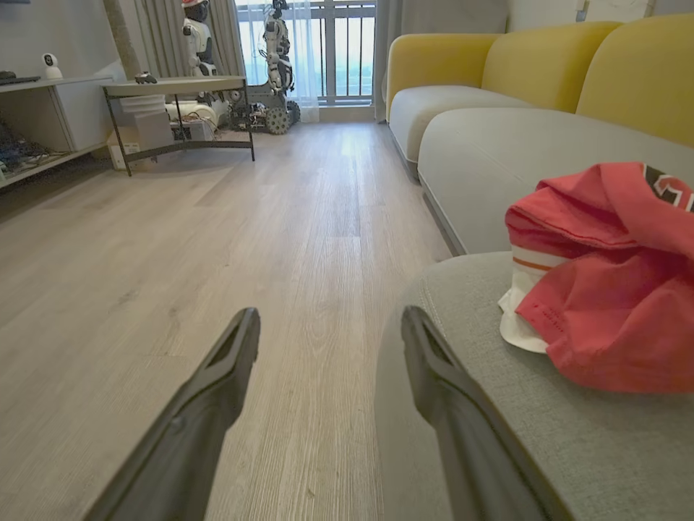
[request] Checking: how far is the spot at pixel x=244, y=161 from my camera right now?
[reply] 2.193 m
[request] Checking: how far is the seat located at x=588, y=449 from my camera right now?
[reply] 0.207 m
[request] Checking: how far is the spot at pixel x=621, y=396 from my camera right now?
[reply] 0.230 m
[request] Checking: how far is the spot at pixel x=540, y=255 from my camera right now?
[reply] 0.274 m
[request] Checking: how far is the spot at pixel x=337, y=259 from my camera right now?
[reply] 1.137 m
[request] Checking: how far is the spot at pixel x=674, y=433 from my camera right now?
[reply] 0.206 m
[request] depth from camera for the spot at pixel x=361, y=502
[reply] 0.517 m
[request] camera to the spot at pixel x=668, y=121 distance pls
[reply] 1.013 m
